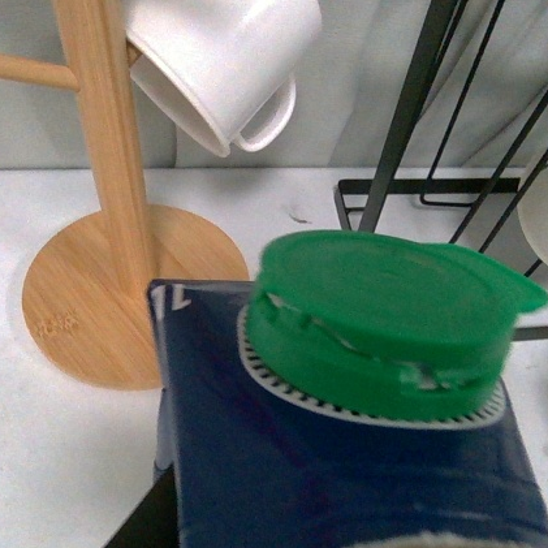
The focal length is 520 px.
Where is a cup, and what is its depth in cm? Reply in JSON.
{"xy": [219, 59], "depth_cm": 18.6}
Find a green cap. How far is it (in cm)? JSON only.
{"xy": [383, 326], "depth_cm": 6.4}
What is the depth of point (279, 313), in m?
0.069
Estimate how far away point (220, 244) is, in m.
0.311
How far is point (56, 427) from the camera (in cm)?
25.4
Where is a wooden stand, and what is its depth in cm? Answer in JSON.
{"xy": [86, 309], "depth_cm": 27.9}
